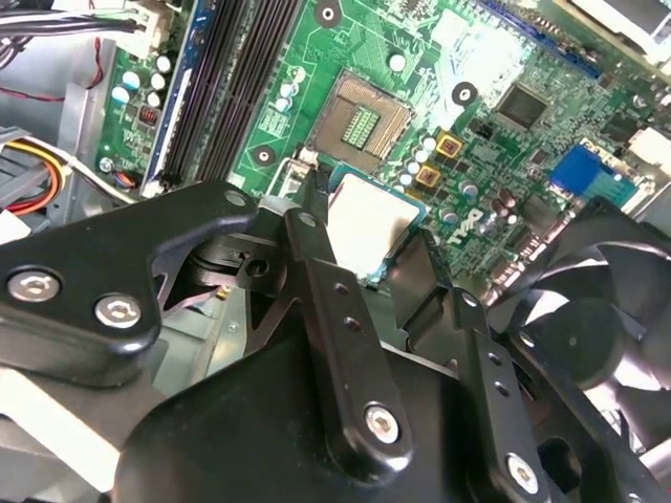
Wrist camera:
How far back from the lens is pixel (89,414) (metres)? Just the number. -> 0.058
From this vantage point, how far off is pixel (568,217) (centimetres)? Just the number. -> 21.6
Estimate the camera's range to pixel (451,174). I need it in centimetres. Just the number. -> 22.6
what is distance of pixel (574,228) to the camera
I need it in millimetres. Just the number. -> 181
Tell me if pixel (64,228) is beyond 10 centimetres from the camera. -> No.
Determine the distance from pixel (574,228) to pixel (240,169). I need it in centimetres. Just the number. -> 16.6
